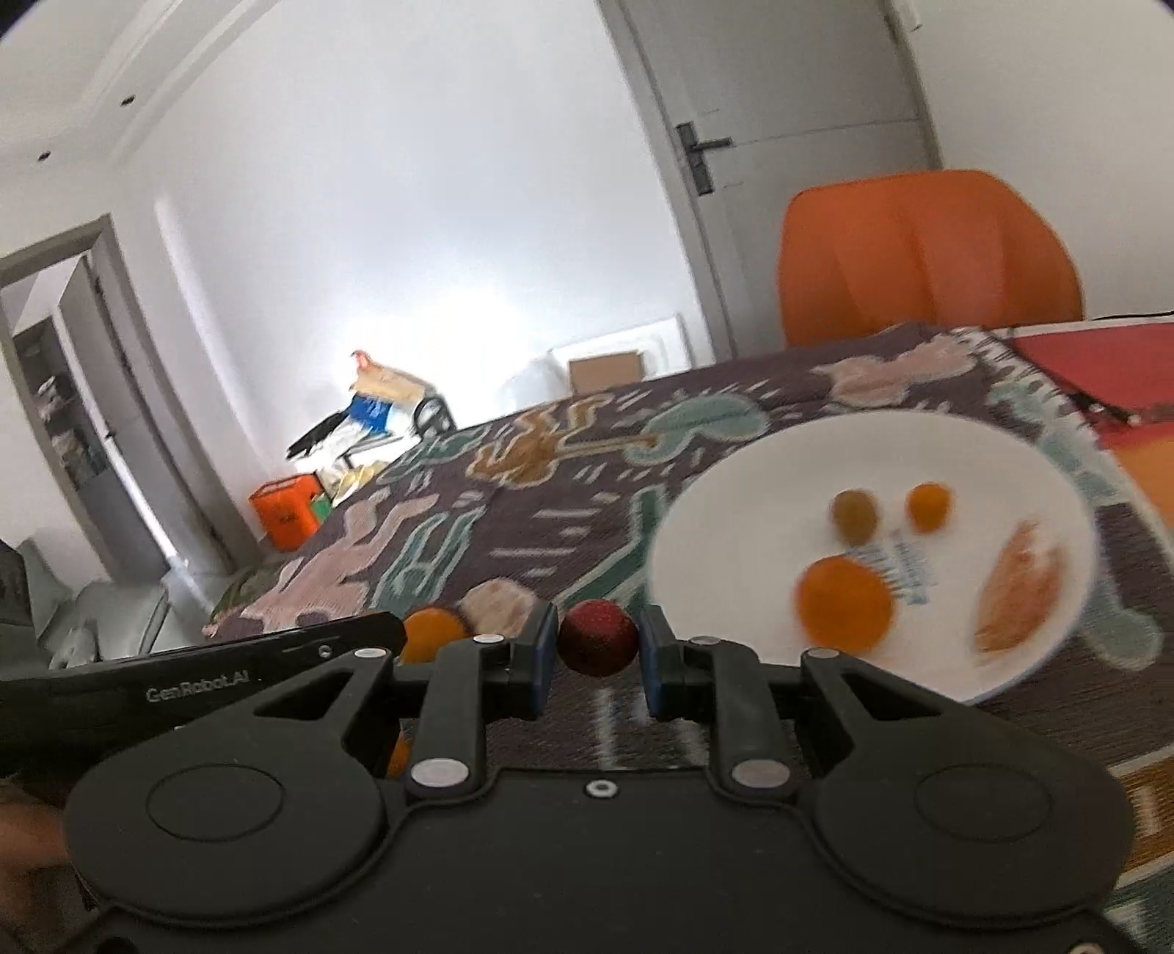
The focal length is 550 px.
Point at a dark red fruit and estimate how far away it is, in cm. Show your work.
Position in the image: (599, 637)
Edge pixels: (598, 599), (598, 678)
Size in pixels = 678 − 599 = 79 px
True size ≈ 1.9 cm
Distance = focal length × true size / size in pixels = 550 × 1.9 / 79 = 13.2 cm
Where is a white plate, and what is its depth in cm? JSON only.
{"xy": [734, 470], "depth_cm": 29.8}
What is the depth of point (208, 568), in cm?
251.8
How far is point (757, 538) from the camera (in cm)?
27.4
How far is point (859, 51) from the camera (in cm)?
111.8
